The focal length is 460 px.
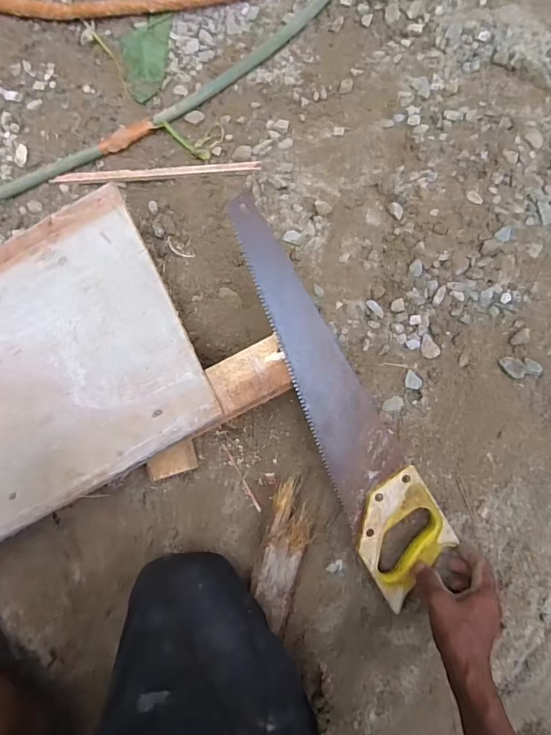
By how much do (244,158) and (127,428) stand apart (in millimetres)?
440

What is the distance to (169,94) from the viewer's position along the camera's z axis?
76.2cm

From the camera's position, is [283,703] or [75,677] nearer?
[283,703]

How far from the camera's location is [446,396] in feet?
1.956

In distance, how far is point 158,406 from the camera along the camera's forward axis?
1.714ft

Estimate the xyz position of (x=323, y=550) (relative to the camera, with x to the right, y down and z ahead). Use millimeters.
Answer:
(60, 230, 573)

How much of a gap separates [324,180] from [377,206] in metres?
0.091

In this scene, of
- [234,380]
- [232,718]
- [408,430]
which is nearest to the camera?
[232,718]

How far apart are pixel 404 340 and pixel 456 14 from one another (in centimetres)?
54.7

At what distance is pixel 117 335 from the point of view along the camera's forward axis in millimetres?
553

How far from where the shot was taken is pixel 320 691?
1.849ft

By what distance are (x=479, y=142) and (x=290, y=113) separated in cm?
28.6

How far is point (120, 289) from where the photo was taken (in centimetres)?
56.5

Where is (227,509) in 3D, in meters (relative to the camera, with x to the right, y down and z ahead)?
(-0.061, 0.181, 0.584)

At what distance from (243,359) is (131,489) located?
0.784 feet

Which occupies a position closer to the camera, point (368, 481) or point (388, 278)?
point (368, 481)

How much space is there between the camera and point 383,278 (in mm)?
613

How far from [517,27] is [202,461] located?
0.805m

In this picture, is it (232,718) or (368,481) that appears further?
(368,481)

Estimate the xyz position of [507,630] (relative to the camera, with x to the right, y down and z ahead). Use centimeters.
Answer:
(28.5, 32.2, 55.7)

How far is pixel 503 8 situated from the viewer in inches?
27.79

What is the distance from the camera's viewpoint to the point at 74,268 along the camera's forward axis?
23.02 inches

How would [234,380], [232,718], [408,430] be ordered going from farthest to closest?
[408,430], [234,380], [232,718]
